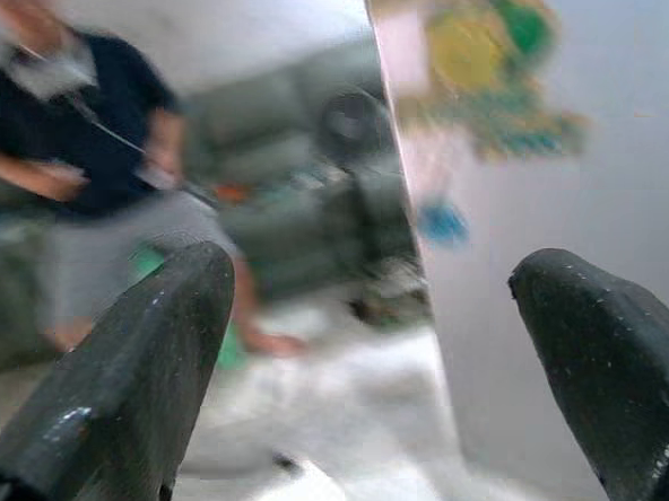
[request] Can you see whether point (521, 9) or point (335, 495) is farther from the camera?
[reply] Point (335, 495).
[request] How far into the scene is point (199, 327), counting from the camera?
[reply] About 8.4 centimetres.
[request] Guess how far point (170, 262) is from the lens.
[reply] About 8.8 centimetres.
